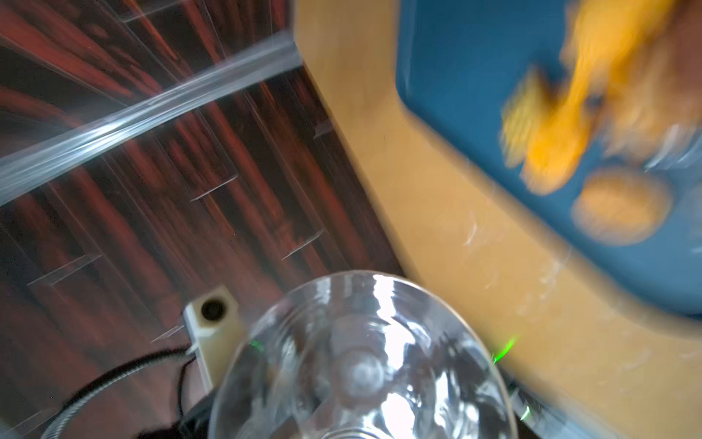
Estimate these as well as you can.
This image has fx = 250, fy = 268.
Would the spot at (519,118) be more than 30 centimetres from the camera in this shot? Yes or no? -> no
